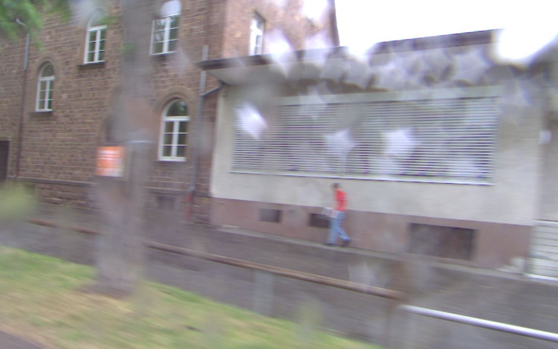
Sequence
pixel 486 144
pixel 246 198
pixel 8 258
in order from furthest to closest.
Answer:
pixel 246 198, pixel 486 144, pixel 8 258

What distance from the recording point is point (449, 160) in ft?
39.0

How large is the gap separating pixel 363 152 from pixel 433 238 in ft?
9.52

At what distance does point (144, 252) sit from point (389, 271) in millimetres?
6334

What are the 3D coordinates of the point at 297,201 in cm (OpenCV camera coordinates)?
(53, 82, 1343)

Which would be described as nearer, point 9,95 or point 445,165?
point 445,165

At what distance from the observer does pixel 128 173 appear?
4432mm

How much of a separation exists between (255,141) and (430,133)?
5.13m

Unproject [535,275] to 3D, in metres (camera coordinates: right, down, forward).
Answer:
(5.40, 2.11, 9.87)

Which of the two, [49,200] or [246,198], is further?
[49,200]

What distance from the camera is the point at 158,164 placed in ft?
51.6

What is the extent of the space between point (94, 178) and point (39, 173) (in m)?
3.53

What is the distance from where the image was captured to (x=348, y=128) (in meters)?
13.0

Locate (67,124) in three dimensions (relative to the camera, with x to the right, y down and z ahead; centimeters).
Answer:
(-918, -213, 1818)

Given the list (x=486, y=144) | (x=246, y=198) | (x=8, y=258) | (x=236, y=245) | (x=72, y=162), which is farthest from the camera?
(x=72, y=162)

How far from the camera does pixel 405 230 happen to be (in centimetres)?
1207

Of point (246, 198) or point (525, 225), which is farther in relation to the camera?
point (246, 198)

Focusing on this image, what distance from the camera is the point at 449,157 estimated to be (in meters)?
11.9

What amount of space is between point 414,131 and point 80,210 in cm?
1216

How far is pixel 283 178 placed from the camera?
13.7 meters

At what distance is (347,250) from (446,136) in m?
3.76

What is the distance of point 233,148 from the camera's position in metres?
14.6

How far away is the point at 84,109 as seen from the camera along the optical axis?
17.9 meters
